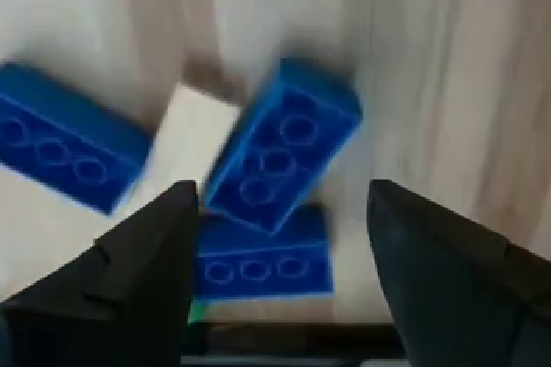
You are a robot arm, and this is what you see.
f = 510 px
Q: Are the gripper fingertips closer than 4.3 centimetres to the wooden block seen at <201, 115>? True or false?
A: false
